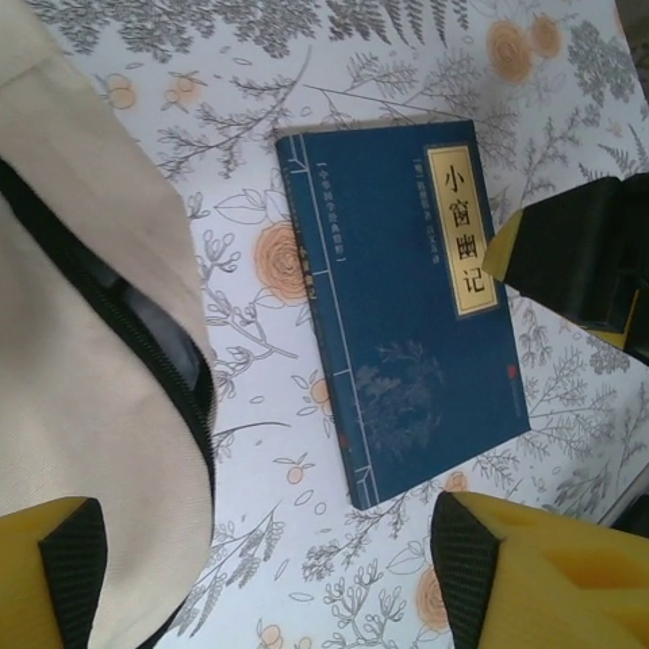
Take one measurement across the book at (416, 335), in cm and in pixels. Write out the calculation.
True span ~ 18.3 cm
Endpoints: (372, 127), (445, 470)
Span in the image = sqrt((445 - 372)**2 + (470 - 127)**2) = 351 px
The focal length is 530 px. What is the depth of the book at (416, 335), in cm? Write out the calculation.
Distance from the camera = focal length * true span / span in the image = 530 * 18.3 / 351 = 27.6 cm
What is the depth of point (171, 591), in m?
0.165
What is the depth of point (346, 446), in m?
0.258
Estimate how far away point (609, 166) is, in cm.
37.5
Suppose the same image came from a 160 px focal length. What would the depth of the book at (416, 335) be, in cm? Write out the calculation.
Distance from the camera = focal length * true span / span in the image = 160 * 18.3 / 351 = 8.3 cm
